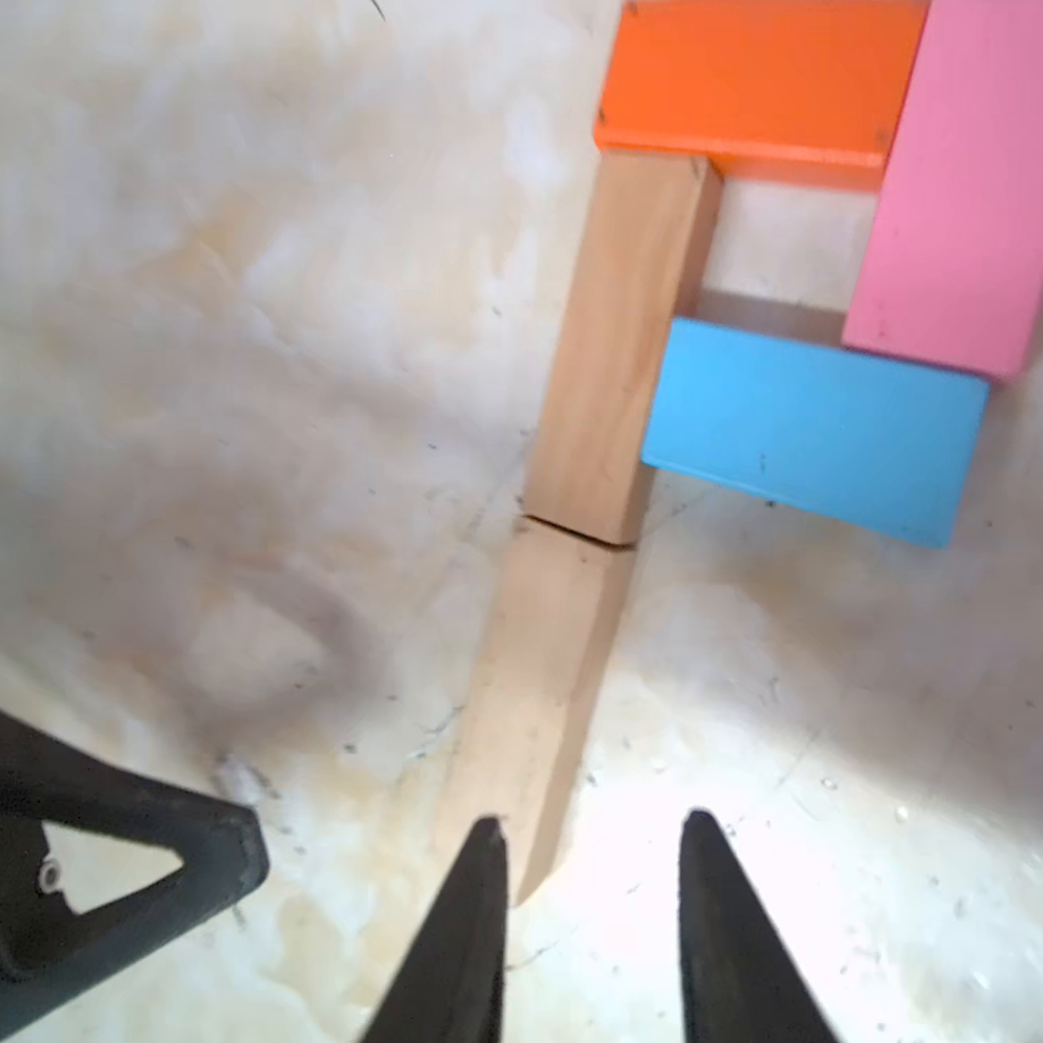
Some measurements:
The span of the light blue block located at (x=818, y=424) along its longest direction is 5.7 centimetres.
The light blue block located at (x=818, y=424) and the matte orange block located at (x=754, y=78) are 6.4 centimetres apart.
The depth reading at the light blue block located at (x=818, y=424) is 13.0 centimetres.
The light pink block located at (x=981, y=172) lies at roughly 12.0 centimetres from the camera.
